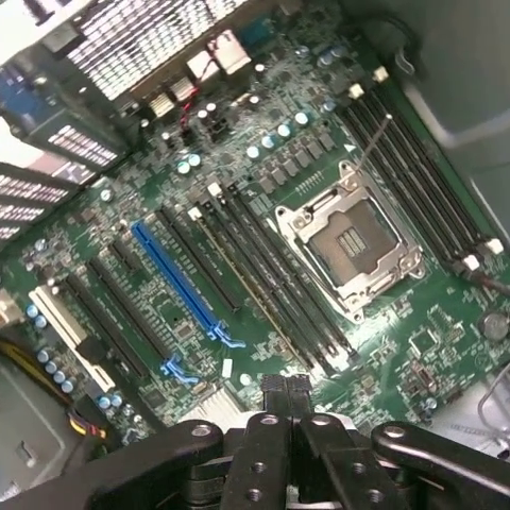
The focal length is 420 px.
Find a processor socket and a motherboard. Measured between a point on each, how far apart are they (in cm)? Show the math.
Processor socket: at (347, 234), depth ≈ 30.1 cm
Motherboard: at (288, 228), depth ≈ 30.0 cm
Difference across the image ≈ 4.3 cm
Depth difference = 30.1 - 30.0 = 0.1 cm
Distance = √(difference across the image² + depth difference²) = √(4.3² + 0.1²) = 4.3 cm
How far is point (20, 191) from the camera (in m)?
0.23
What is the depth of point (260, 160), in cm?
29.7
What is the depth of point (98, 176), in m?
0.29
